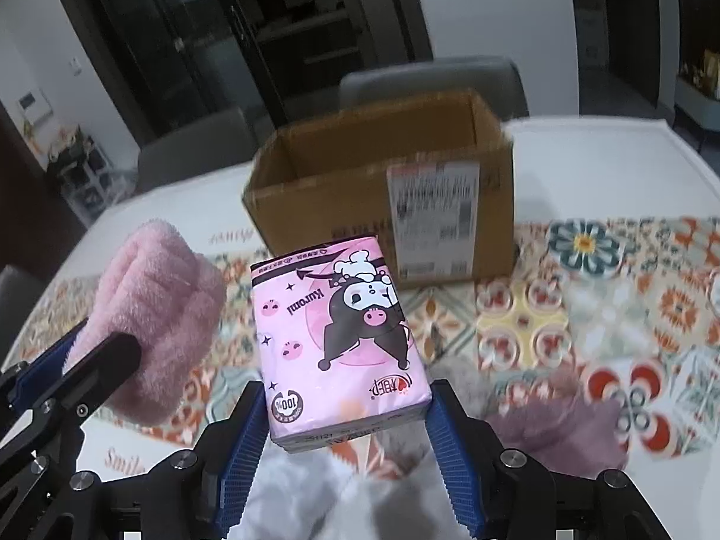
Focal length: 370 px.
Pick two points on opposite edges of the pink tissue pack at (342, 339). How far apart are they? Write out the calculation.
Physical size ≈ 4.7 cm
Edge pixels: (261, 363), (405, 321)
Size in the image = √((405 − 261)² + (363 − 321)²) = 150 px
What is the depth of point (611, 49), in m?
2.069
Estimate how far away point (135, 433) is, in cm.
35.6
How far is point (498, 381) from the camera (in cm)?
28.4
